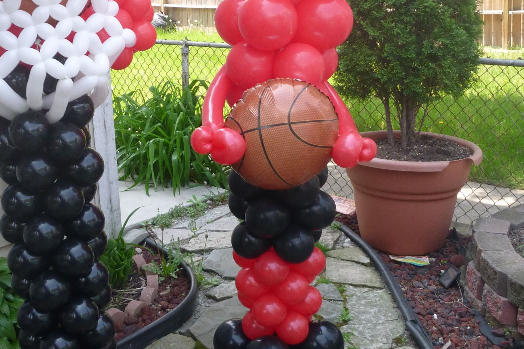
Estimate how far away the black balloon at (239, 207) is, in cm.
274.2
